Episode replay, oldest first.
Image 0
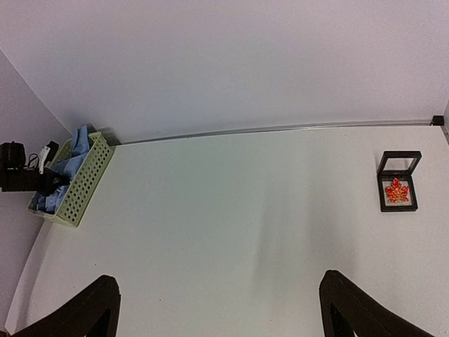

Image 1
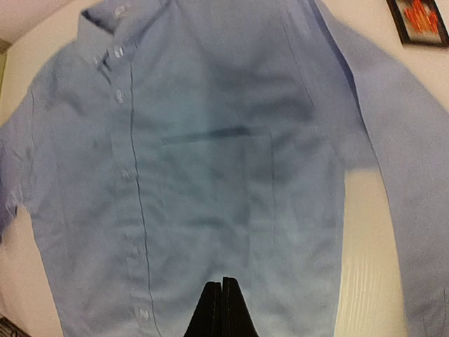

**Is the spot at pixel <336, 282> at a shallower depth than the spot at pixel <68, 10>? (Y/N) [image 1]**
Y

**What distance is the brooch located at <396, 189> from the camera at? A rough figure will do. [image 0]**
34 centimetres

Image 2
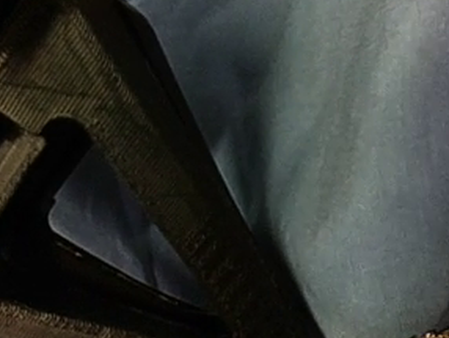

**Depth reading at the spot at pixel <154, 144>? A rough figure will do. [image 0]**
66 centimetres

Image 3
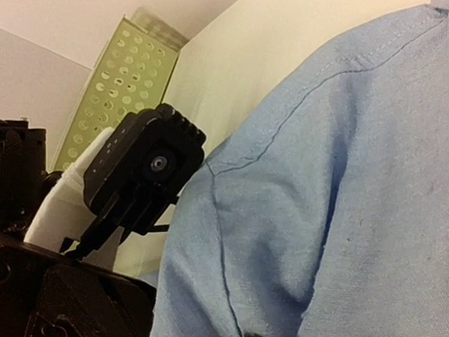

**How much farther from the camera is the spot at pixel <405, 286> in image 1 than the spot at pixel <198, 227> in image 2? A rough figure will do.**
10 centimetres

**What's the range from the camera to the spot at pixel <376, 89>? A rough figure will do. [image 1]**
19 centimetres

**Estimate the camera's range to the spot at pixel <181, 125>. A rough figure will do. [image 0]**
63 centimetres

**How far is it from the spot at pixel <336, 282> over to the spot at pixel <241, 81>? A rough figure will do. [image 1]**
22 centimetres

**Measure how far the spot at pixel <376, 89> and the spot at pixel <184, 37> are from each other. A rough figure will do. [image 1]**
21 centimetres

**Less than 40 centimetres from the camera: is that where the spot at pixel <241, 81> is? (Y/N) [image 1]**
Y

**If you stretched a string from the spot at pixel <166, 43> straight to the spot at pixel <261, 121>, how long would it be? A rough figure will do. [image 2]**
5 centimetres

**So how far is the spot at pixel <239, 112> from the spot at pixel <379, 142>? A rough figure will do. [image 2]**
5 centimetres

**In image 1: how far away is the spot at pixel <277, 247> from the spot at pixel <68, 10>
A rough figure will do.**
48 centimetres

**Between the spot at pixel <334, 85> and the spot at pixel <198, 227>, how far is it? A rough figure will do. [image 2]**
4 centimetres

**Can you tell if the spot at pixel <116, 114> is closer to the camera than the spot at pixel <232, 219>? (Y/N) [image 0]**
N

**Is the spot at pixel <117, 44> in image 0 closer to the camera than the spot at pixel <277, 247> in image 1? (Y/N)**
N

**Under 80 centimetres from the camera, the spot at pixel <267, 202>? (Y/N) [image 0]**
Y

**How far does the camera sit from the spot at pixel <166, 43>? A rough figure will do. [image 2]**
16 centimetres

